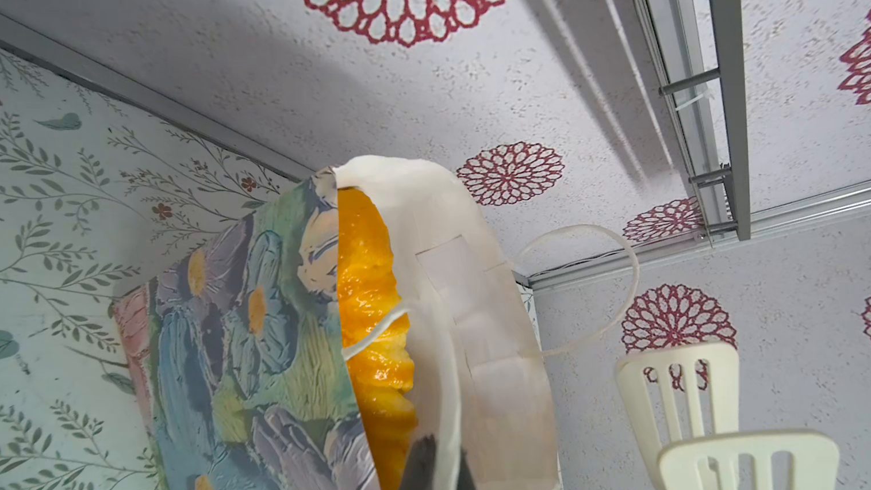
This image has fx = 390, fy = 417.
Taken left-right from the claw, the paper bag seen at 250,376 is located 8.6cm to the left.
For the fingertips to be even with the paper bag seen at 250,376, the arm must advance 6.8cm.
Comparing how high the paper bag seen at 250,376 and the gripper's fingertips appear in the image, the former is higher.
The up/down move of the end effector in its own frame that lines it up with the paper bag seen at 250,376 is 4.2cm down.
